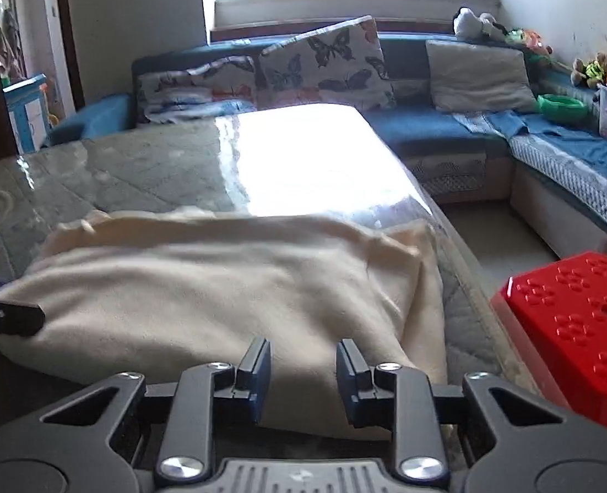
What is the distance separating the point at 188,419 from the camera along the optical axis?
2.79 inches

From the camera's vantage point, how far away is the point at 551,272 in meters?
0.554

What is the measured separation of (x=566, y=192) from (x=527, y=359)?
4.315ft

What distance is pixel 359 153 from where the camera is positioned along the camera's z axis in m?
0.460

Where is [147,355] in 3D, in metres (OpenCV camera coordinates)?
(-0.072, 0.050, 0.175)

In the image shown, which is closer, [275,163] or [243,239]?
[243,239]

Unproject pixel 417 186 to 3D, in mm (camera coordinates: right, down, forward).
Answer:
(108, -57, 376)

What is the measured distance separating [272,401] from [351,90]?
1.948m

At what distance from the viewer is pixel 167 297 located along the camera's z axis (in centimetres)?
21.2

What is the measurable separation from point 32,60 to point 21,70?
283 mm

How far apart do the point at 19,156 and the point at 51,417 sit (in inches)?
30.81

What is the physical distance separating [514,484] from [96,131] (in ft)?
5.737

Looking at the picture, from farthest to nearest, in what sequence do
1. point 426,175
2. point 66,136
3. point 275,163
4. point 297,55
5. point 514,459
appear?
point 297,55 > point 426,175 > point 66,136 > point 275,163 > point 514,459

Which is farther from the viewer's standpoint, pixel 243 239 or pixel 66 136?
pixel 66 136

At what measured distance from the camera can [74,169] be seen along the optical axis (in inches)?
20.33

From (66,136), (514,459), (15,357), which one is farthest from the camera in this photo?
(66,136)

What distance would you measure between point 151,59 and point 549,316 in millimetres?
2121

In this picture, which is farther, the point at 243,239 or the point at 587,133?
the point at 587,133

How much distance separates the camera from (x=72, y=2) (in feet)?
5.658

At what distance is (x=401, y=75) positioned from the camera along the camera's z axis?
6.581ft

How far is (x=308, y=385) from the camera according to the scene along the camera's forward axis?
15.6 centimetres

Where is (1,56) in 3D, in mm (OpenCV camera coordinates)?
(-2793, -1779, 2715)

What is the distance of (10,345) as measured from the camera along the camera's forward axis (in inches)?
7.13
